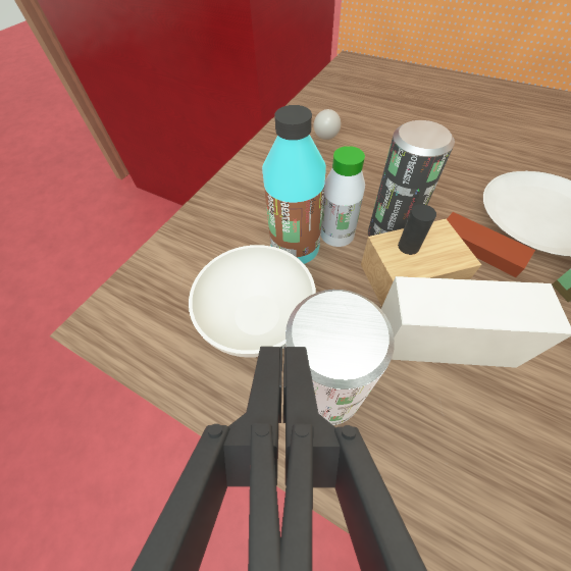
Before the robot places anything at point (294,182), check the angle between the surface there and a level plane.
Roughly 62 degrees.
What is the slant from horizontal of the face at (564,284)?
Roughly 90 degrees.
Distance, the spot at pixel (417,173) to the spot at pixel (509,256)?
Roughly 15.8 cm.
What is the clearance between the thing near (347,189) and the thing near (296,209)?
Roughly 0.6 cm.
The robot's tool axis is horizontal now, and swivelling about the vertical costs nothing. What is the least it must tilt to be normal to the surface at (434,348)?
Roughly 0 degrees.
